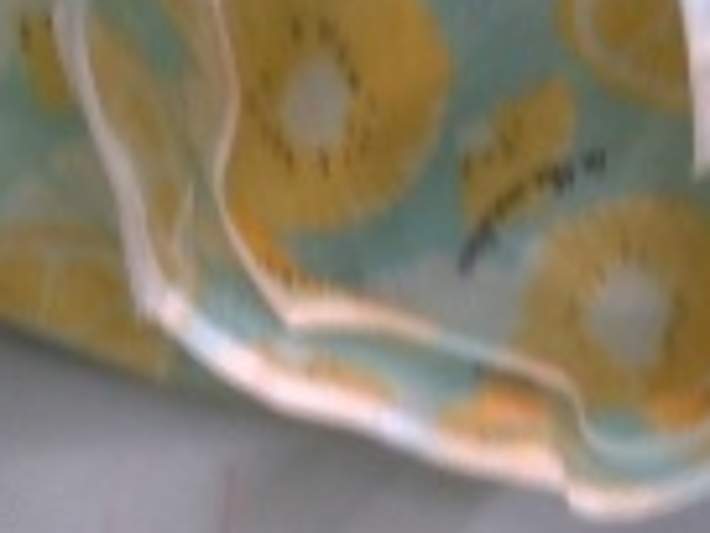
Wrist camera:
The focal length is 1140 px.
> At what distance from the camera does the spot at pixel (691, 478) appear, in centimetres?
19.9 cm.
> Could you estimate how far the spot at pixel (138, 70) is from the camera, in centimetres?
18.9 cm.
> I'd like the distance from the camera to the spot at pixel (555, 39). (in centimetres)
19.4 cm.
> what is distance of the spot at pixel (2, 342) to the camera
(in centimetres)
24.8 cm.
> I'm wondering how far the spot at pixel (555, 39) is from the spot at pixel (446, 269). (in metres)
0.045 m.
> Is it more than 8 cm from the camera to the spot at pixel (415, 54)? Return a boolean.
True
